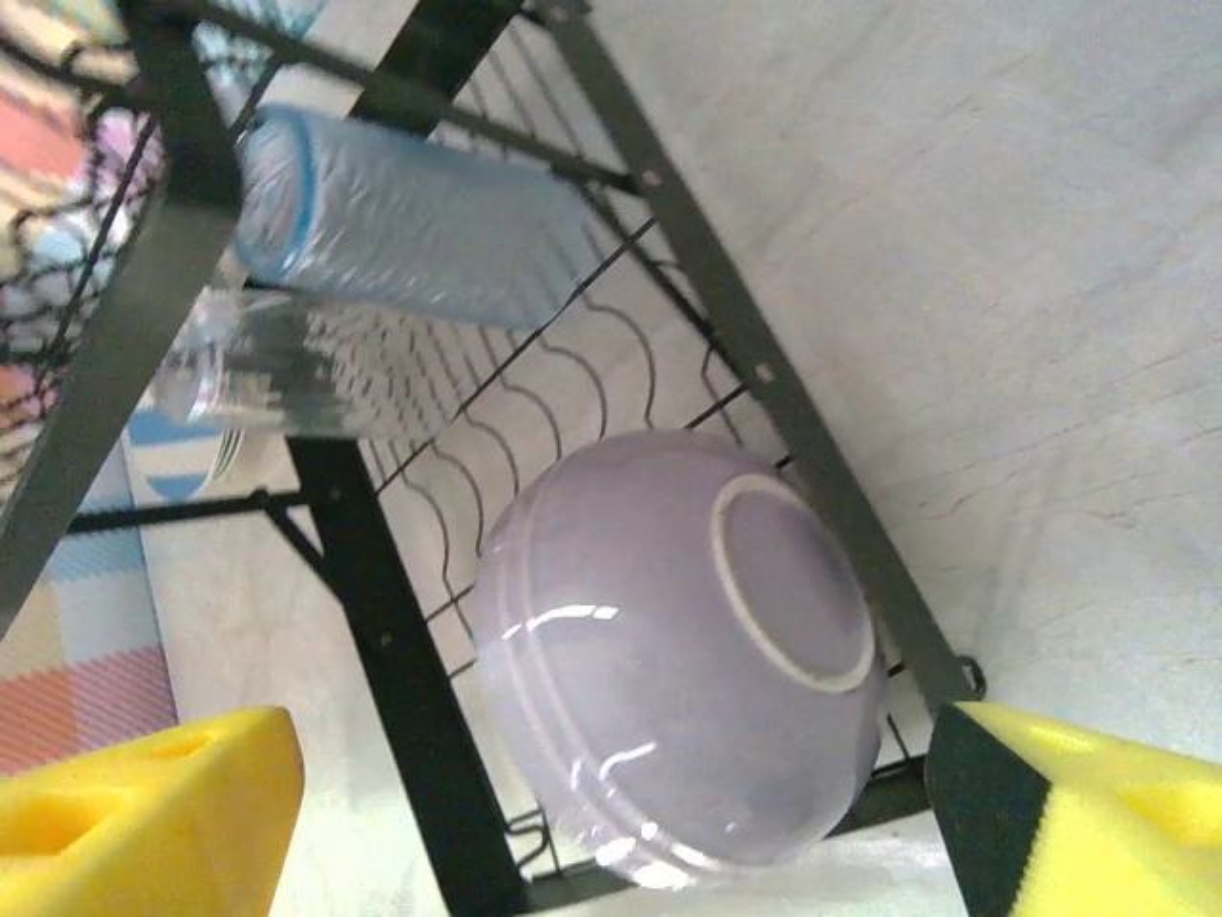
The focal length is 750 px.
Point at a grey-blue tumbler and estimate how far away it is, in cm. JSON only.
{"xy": [419, 241], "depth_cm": 30.8}
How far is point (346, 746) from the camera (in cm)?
57.4
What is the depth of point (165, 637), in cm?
78.0
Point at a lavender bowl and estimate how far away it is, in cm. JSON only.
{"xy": [671, 652], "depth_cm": 19.4}
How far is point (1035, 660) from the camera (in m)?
0.276
